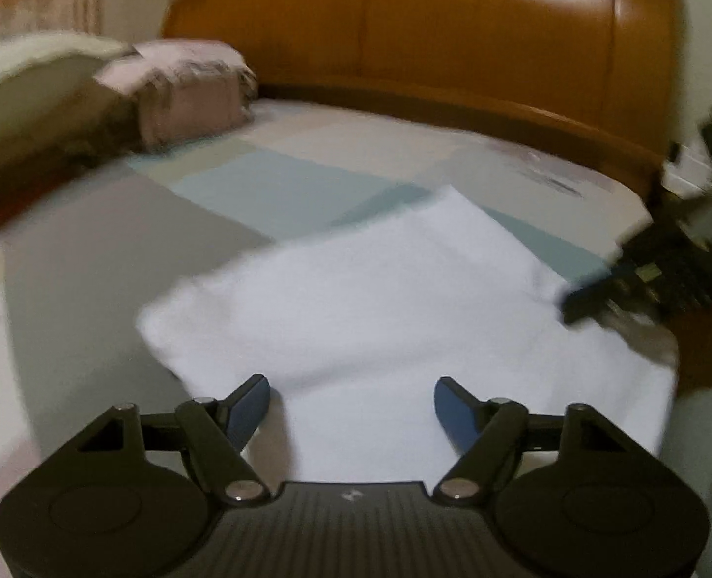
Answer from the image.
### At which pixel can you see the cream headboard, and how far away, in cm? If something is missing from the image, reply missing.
missing

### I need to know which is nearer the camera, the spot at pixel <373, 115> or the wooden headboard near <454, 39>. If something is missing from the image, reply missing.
the wooden headboard near <454, 39>

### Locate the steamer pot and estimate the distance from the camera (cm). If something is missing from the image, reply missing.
missing

